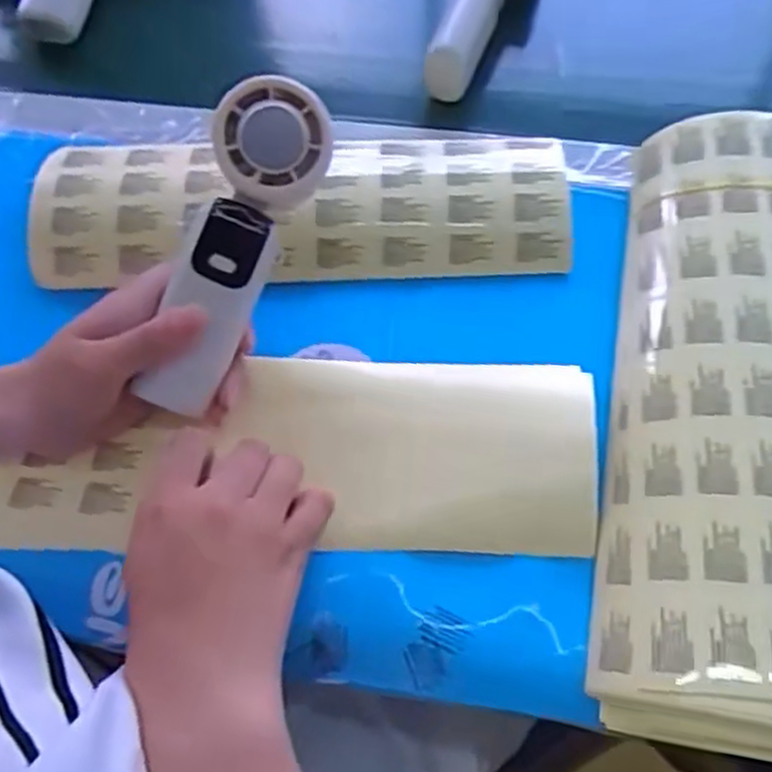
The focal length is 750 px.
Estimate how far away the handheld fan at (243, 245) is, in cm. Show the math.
Endpoints: (288, 77), (185, 416)
Actual size ~ 17.6 cm
Size in pixels = sqrt((288 - 185)**2 + (416 - 77)**2) = 354 px
Distance from the camera = focal length * actual size / size in pixels = 750 * 17.6 / 354 = 37.3 cm
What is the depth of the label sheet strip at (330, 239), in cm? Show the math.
Endpoints: (27, 218), (571, 204)
Actual size ~ 31.9 cm
Size in pixels = sqrt((571 - 27)**2 + (218 - 204)**2) = 544 px
Distance from the camera = focal length * actual size / size in pixels = 750 * 31.9 / 544 = 44.0 cm
